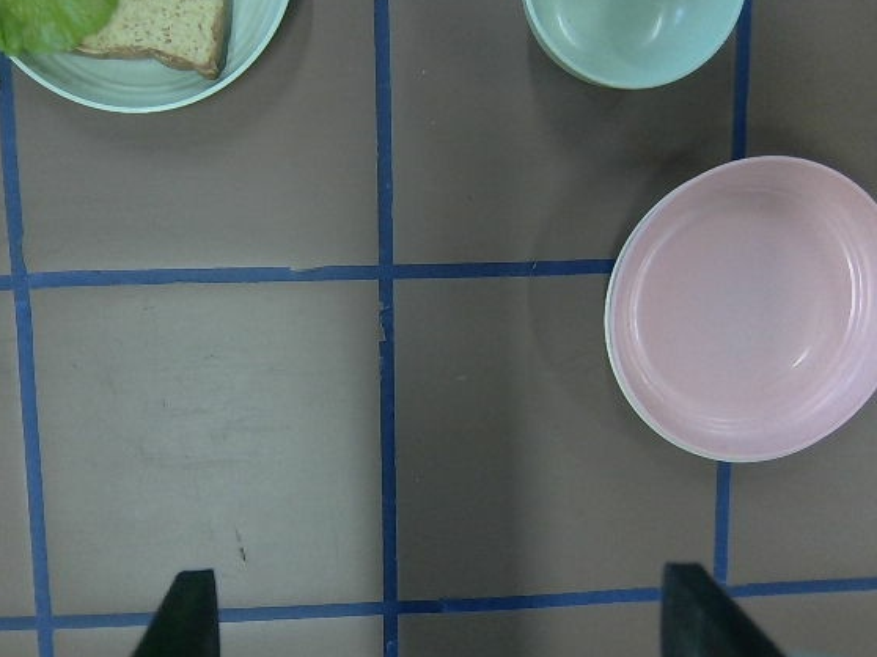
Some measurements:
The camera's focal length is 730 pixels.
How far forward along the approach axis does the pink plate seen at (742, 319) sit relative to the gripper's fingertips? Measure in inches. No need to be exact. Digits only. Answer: 14
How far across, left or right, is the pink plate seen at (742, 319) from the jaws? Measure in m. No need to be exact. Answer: right: 0.24
